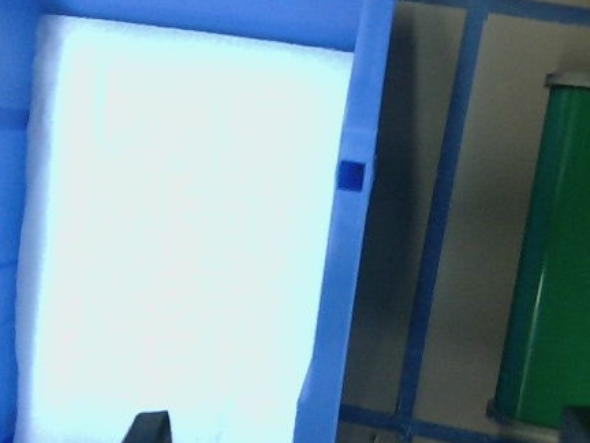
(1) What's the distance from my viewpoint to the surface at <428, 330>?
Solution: About 13.8 inches.
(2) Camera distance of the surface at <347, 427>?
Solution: About 14.3 inches.
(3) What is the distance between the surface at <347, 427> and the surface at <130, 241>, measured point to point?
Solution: About 6.3 inches.
